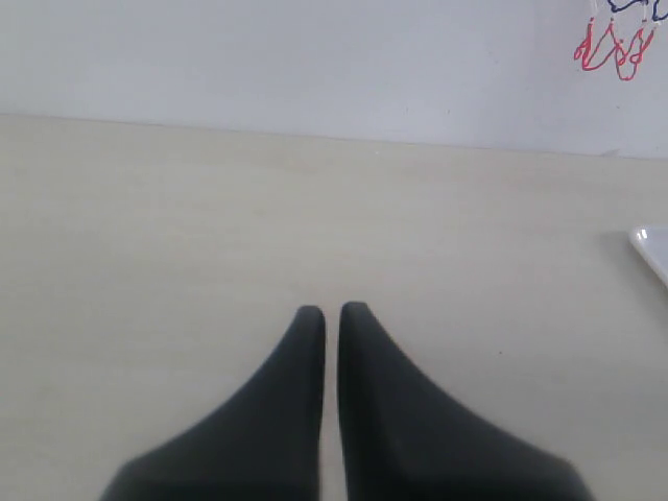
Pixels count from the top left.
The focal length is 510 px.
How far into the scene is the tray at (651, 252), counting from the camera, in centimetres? Depth: 48.3 cm.
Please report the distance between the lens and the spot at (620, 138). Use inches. Somewhere near 26.7 in.
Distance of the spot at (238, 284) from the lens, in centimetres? About 42.6 cm.
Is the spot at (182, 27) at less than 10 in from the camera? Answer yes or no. No.
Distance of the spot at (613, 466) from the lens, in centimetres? 30.9 cm.
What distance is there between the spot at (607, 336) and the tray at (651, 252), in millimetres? Estimated: 134 mm.
